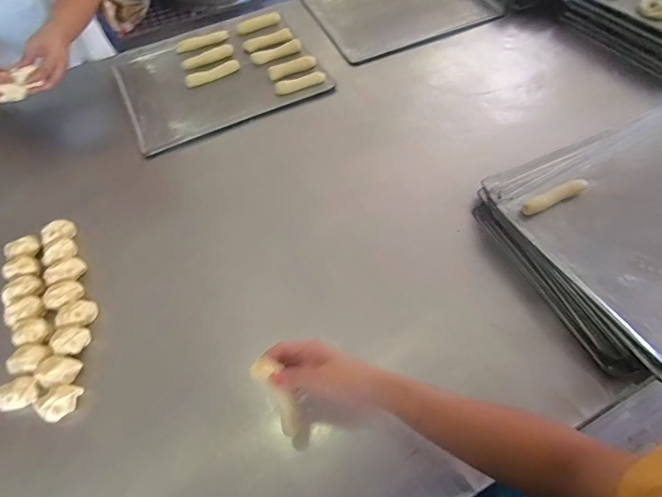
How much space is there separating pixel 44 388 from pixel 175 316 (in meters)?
0.206

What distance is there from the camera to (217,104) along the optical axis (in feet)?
3.036

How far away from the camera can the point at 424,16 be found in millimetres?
1131

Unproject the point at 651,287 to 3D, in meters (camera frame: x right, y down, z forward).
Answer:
(0.472, 0.057, 0.584)

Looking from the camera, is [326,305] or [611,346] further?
[326,305]

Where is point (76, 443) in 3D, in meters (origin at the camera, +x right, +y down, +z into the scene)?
(-0.365, 0.280, 0.570)

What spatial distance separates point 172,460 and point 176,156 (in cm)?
57.0

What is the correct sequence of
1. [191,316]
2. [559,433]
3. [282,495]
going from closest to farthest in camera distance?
1. [559,433]
2. [282,495]
3. [191,316]

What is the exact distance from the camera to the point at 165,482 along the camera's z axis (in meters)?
0.538

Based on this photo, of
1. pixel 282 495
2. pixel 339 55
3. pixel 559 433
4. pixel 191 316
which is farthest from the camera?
pixel 339 55

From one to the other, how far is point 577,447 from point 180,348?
0.572 metres

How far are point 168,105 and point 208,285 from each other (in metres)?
0.460

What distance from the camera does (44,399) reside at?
0.564m

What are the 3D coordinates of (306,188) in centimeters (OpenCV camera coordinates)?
(-4.7, -11.5, 75.5)

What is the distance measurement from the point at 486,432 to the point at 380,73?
0.806 meters

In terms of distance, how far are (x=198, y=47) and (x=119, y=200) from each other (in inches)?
18.92

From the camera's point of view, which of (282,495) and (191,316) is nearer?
(282,495)

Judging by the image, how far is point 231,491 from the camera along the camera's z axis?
0.535 meters

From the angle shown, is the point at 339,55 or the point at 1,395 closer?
the point at 1,395

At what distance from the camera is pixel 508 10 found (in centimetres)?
106.3

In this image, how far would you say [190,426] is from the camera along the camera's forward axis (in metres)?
0.581

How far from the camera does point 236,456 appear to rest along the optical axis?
21.84 inches

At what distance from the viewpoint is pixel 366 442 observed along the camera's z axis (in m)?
0.559
